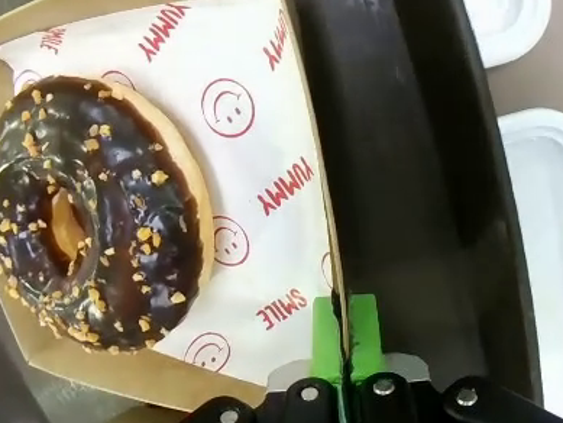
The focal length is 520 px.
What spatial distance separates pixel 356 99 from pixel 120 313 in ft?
0.306

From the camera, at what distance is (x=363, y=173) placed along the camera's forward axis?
15.7cm

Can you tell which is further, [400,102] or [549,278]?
[549,278]

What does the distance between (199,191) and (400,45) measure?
2.77 inches

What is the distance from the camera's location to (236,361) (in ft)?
0.561

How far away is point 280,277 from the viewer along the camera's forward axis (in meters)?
0.156

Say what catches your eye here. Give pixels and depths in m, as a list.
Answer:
- chocolate nut donut (90, 212): 0.142 m

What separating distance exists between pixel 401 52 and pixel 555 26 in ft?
0.808

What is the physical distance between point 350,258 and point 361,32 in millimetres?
70

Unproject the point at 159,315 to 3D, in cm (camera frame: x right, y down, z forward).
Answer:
(-3.5, 3.0, 14.7)

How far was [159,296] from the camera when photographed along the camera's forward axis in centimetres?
14.4

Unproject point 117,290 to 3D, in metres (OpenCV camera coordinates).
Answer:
(-0.047, 0.023, 0.144)

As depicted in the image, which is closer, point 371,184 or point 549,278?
point 371,184

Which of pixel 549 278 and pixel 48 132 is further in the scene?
pixel 549 278

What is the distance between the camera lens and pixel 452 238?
6.14 inches

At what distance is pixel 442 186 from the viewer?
0.151 m

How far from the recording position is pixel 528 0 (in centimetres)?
29.2

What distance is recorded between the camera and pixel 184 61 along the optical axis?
5.79 inches
